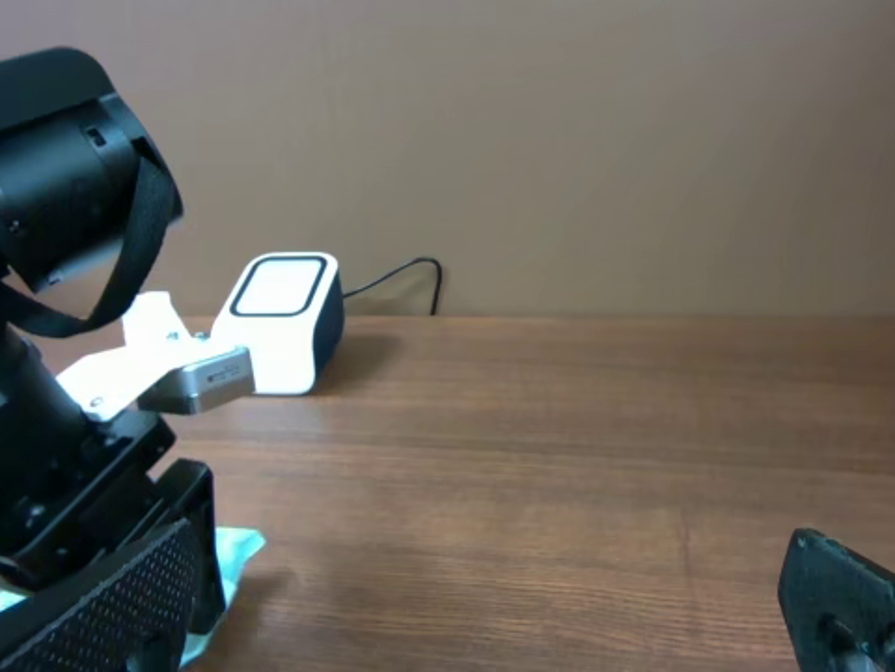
What about the scanner located at [282, 320], within 80 cm of the jaw tips?
(A) Yes (B) No
Answer: (A) Yes
